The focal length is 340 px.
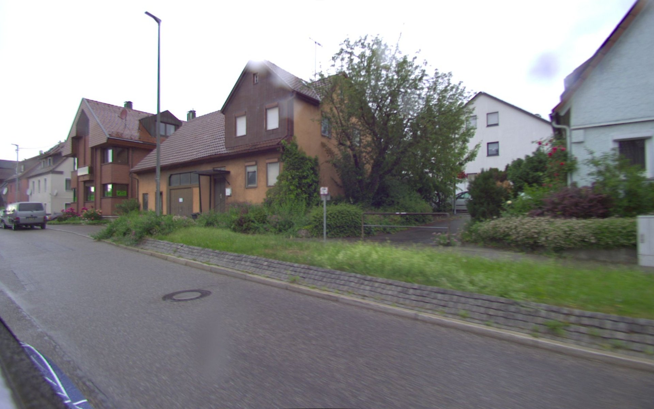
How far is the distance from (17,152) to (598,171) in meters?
49.3

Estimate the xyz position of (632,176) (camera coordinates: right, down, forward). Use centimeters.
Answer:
(723, -60, 790)

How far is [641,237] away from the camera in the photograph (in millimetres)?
6829

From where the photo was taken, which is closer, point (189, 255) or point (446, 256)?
point (446, 256)

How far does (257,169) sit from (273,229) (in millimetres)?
4268

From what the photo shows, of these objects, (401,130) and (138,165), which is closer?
(401,130)

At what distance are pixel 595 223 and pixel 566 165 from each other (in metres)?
2.63

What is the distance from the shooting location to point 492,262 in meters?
5.92

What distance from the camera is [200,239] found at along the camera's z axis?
1024 centimetres

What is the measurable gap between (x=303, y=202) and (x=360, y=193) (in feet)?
10.00

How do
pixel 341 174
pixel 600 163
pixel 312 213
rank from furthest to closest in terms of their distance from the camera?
pixel 341 174, pixel 312 213, pixel 600 163

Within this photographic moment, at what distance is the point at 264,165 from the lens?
664 inches

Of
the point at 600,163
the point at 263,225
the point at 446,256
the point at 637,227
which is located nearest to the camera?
the point at 446,256

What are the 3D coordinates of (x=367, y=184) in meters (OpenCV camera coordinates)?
(2.25, -0.89, 16.91)

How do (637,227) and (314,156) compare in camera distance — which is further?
(314,156)

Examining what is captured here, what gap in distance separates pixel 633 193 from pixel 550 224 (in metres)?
2.24

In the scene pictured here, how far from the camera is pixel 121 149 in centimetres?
2875

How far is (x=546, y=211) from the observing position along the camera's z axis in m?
8.80

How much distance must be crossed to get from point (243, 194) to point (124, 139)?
17.0 m

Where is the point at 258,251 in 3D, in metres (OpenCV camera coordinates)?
(-1.47, 1.08, 7.87)

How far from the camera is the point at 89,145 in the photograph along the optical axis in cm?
3107

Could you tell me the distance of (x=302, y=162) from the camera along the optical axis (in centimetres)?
1615

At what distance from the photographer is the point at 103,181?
2881 centimetres
